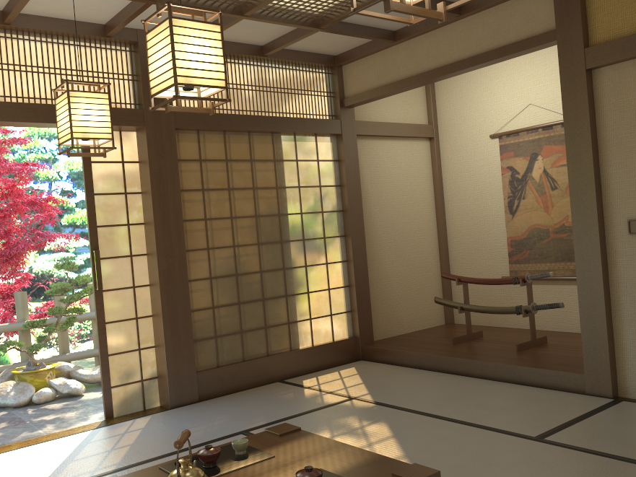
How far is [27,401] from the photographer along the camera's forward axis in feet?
19.5

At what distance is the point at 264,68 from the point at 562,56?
8.53 feet

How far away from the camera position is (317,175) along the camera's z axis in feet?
20.2

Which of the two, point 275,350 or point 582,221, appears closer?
point 582,221

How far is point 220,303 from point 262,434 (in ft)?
8.13

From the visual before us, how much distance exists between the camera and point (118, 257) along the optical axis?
5.01 meters

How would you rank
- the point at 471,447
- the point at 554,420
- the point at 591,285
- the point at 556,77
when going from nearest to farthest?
the point at 471,447 → the point at 554,420 → the point at 591,285 → the point at 556,77

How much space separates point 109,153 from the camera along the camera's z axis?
501 centimetres

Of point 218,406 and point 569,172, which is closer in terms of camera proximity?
point 569,172

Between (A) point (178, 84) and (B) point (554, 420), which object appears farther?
(B) point (554, 420)

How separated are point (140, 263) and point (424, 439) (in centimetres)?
264

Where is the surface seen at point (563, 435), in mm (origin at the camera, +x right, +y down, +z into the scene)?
(1408, 1131, 3695)

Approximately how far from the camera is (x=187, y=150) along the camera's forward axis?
531 centimetres

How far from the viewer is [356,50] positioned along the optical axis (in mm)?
6039

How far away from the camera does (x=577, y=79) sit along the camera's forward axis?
4367 mm

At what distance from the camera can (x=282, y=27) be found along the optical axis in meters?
5.26

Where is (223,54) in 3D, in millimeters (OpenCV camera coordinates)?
(-360, -700, 2427)

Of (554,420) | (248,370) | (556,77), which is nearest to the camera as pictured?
(554,420)

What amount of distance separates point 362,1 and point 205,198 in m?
2.03

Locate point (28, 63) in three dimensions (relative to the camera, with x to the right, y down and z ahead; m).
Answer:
(-2.07, -1.26, 4.55)

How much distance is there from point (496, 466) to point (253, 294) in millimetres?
2854

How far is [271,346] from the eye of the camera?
5748mm

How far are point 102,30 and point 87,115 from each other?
187cm
